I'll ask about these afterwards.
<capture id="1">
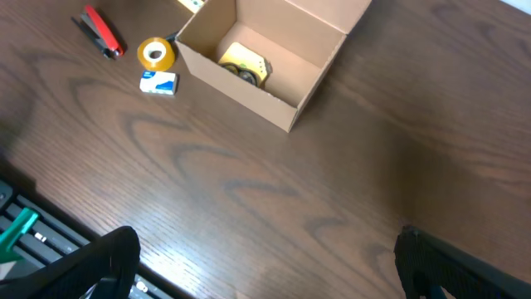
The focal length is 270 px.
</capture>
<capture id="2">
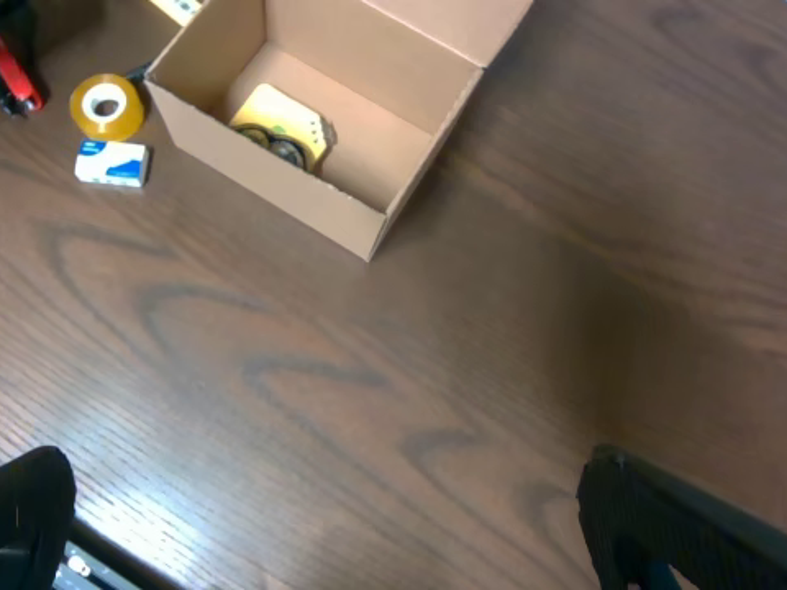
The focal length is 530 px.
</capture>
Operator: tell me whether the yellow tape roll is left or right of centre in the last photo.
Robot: Left
